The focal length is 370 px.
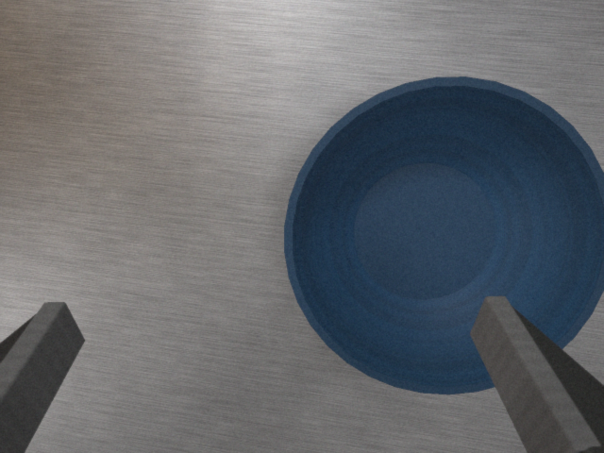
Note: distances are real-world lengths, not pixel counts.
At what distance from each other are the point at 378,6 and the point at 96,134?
0.137 metres

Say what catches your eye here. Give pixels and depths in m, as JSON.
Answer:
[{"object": "bowl", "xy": [444, 228], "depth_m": 0.156}]

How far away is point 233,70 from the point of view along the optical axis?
16.2 cm

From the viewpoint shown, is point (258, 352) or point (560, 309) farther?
point (258, 352)

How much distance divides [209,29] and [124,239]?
10.3cm

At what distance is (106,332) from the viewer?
0.181m

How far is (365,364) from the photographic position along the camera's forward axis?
136mm

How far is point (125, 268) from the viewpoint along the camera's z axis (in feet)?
0.579

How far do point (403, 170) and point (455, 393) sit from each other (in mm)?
87

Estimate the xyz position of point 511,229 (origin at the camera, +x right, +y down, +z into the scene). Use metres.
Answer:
(0.085, 0.001, 0.150)

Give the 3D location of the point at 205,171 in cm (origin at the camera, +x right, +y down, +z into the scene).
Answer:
(-4.4, -2.5, 16.8)

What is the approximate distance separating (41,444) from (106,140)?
16.0cm

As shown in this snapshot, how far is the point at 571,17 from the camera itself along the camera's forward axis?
0.147 metres

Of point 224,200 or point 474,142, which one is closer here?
point 474,142

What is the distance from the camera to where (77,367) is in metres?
0.184

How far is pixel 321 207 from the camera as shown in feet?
0.482

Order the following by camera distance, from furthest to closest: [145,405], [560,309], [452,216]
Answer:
1. [145,405]
2. [452,216]
3. [560,309]

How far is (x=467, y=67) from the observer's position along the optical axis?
0.501 ft
